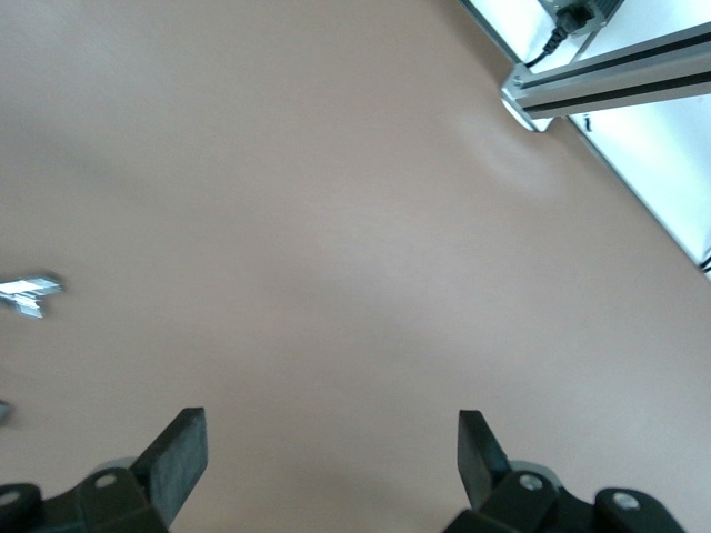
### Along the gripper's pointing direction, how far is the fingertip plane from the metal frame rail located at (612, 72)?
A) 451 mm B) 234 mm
B)

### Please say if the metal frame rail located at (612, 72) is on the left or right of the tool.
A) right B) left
A)

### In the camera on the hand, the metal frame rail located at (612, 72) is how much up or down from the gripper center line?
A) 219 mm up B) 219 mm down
A)

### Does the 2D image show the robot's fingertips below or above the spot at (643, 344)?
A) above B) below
B)

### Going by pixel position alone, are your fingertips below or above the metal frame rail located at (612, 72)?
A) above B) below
B)

